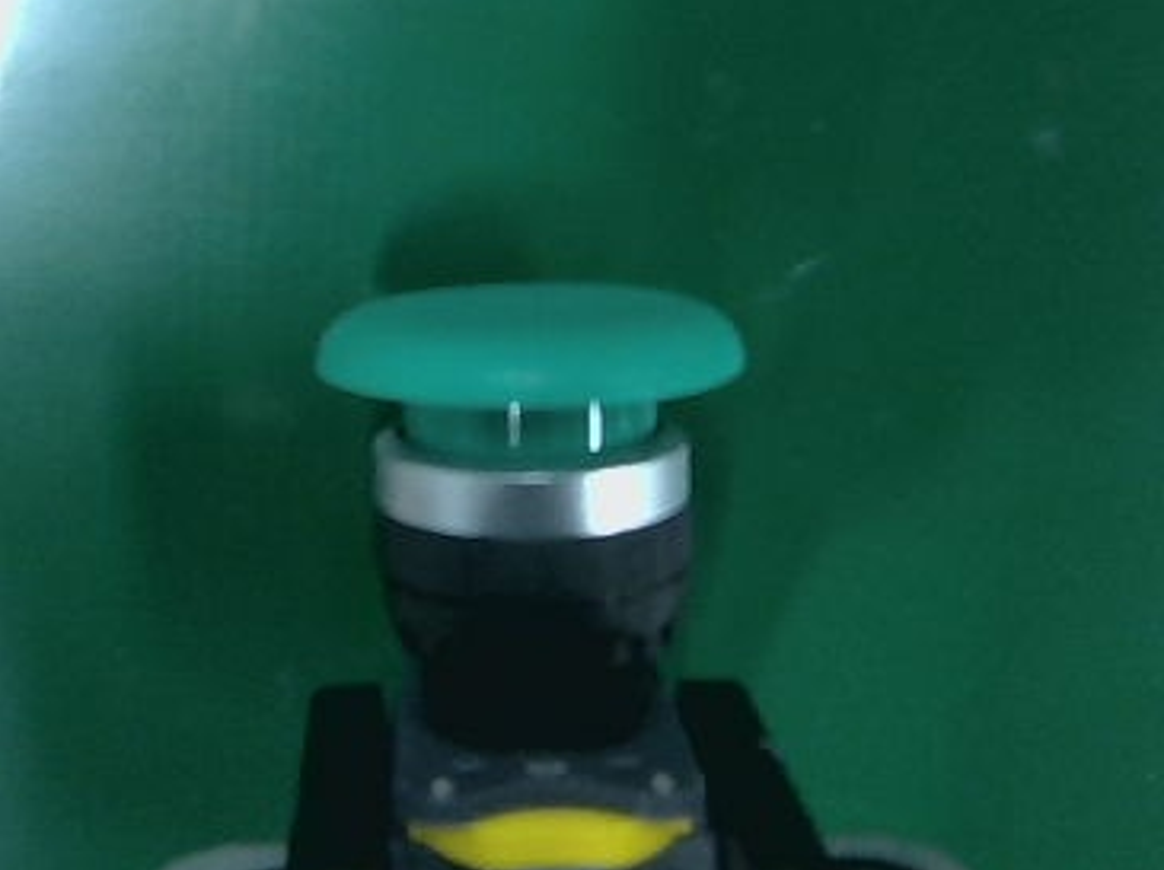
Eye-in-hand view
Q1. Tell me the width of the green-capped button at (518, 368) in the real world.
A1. ~1.8 centimeters.

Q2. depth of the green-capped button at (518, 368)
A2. ~13.6 centimeters.

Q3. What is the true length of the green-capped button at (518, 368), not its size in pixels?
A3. ~4.0 centimeters.

